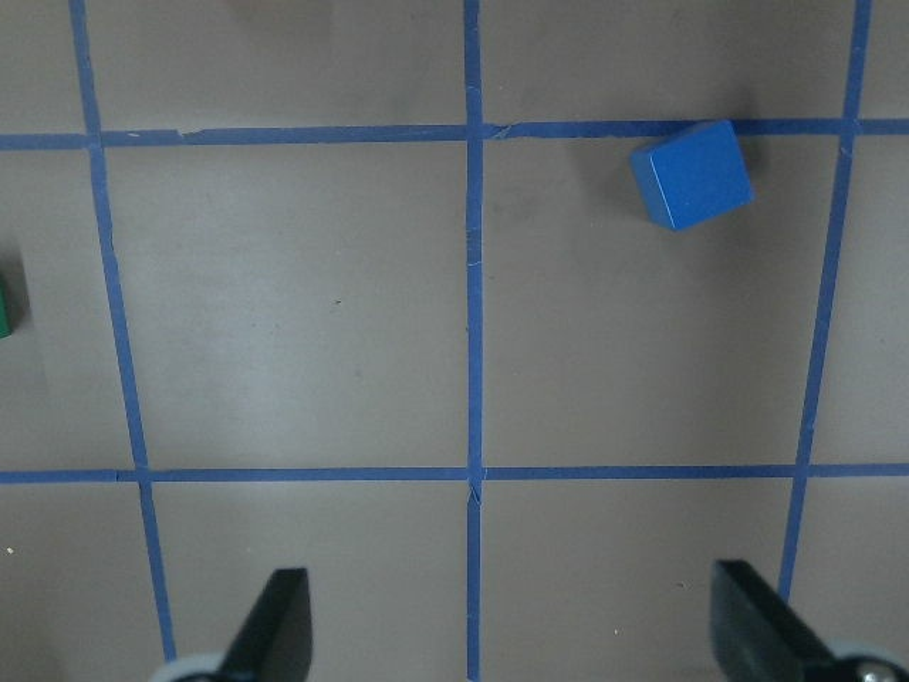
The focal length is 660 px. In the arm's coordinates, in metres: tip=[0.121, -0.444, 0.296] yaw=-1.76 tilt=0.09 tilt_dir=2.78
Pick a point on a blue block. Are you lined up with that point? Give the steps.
Blue block: at (692, 176)
Spot straight below the gripper: (482, 336)
Error right in the image ≈ 0.120 m
Error up in the image ≈ 0.102 m
Image right, in the arm's axes = (cos(yaw), sin(yaw)) = (cos(-1.76), sin(-1.76)) = (-0.188, -0.982)
Image up, in the arm's axes = (-sin(yaw), cos(yaw)) = (0.982, -0.188)
Move = error right × image right + error up × image up = 0.120 × (-0.188, -0.982) + 0.102 × (0.982, -0.188) = (0.078, -0.137) m
Target = tip + move = (0.121, -0.444) + (0.078, -0.137) = (0.199, -0.581) m
Distance to move = √(0.078² + (-0.137)²) = 0.158 m
Lined up (within 0.02 m)? 0.158 ≥ 0.02, so no
